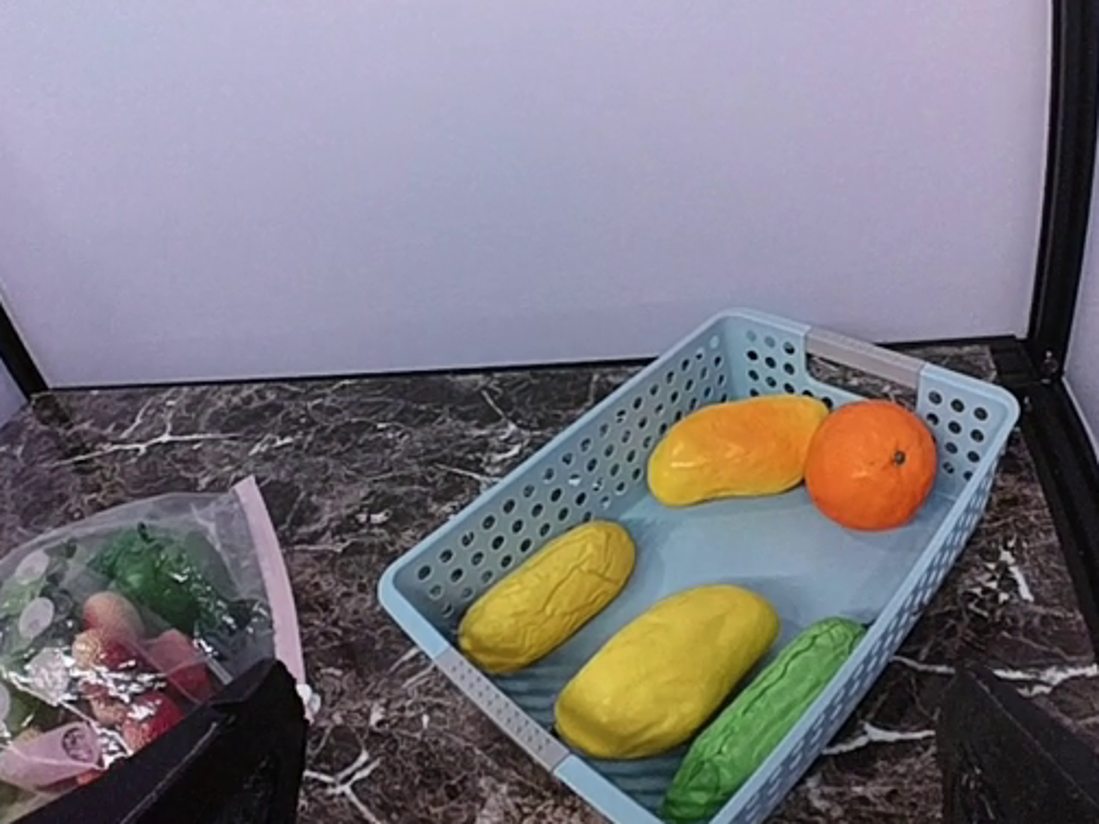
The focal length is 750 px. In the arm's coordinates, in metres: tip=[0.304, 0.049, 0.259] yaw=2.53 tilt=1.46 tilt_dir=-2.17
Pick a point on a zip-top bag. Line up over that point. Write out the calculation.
Zip-top bag: pixel (73, 652)
Going straight down, the gripper lands: below the picture
Offset right in the picture ≈ -0.306 m
Offset up in the picture ≈ 0.105 m
Picture right, in the arm's axes = (cos(yaw), sin(yaw)) = (cos(2.53), sin(2.53)) = (-0.819, 0.574)
Picture up, in the arm's axes = (-sin(yaw), cos(yaw)) = (-0.574, -0.819)
Move = offset right × picture right + offset up × picture up = -0.306 × (-0.819, 0.574) + 0.105 × (-0.574, -0.819) = (0.190, -0.262) m
Goal = tip + move = (0.304, 0.049) + (0.190, -0.262) = (0.494, -0.213) m
Length of the move = √(0.190² + (-0.262)²) = 0.324 m
Lined up before the move (within 0.02 m)? 0.324 ≥ 0.02, so no
